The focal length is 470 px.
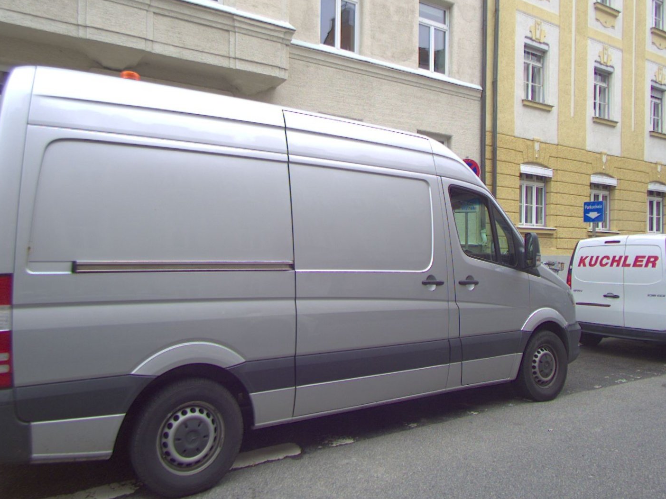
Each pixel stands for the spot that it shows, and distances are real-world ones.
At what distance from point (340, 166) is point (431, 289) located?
128 centimetres

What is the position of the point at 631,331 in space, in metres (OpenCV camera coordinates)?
(4.24, 1.13, 6.90)

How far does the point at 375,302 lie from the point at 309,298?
60cm

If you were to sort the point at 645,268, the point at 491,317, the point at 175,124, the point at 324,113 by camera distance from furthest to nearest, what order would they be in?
the point at 645,268 → the point at 491,317 → the point at 324,113 → the point at 175,124

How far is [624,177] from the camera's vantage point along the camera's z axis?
57.7 ft

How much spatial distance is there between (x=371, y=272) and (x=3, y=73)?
267cm

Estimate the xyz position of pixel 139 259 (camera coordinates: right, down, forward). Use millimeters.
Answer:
(-1158, 57, 2740)

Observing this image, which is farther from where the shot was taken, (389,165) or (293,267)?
(389,165)

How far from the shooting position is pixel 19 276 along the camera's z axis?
2432mm

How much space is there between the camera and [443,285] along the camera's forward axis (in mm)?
4091

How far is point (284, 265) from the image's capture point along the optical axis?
327cm

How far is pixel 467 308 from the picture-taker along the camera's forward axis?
167 inches

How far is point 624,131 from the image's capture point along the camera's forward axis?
1761 cm

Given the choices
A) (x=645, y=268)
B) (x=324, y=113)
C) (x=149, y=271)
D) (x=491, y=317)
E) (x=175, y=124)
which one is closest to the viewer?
(x=149, y=271)

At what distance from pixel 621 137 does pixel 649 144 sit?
203cm

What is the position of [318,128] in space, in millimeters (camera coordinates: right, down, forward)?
(-119, -911, 3636)

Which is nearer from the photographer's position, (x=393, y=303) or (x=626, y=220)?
(x=393, y=303)

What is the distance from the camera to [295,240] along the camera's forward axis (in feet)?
11.1

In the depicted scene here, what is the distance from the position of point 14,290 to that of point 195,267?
98 cm

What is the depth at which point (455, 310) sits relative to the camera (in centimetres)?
415

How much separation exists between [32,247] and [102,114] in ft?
2.82

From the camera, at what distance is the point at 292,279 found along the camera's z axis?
329cm

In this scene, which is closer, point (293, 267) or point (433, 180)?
point (293, 267)
